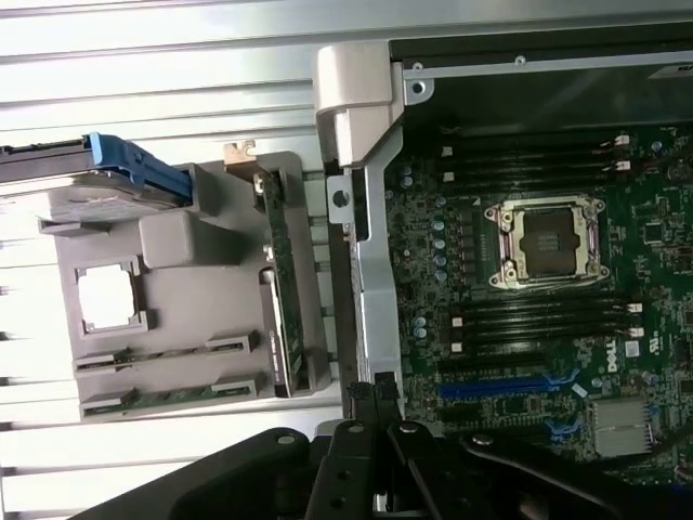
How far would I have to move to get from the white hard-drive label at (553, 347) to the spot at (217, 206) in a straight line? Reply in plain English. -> This photo doesn't show any white hard-drive label.
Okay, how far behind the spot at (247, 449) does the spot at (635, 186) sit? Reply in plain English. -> Something like 0.262 metres.
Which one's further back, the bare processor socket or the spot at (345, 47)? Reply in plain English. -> Farther: the bare processor socket
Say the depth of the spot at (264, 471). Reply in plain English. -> Looks like 0.093 metres.
